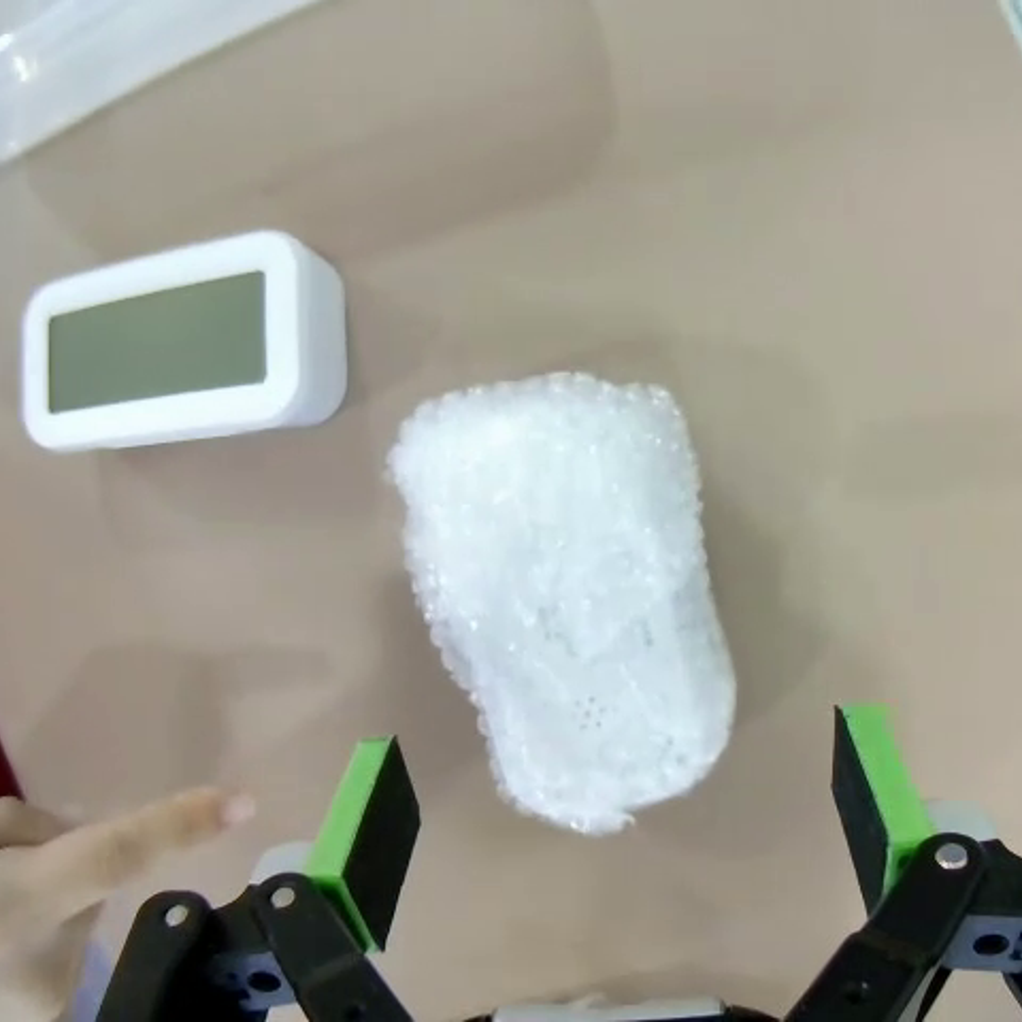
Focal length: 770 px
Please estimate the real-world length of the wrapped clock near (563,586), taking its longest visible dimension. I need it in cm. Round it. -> Approximately 15 cm.
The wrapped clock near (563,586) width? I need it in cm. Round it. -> roughly 9 cm
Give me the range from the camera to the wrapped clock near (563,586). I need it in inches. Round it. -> It's about 9 in away.
